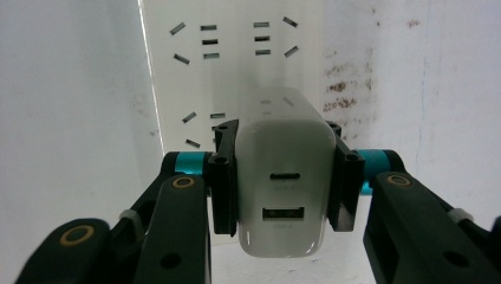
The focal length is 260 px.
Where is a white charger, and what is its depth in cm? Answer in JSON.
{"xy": [286, 140], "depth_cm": 8.1}
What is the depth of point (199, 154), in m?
0.092
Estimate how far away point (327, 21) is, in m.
0.151
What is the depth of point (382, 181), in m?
0.074
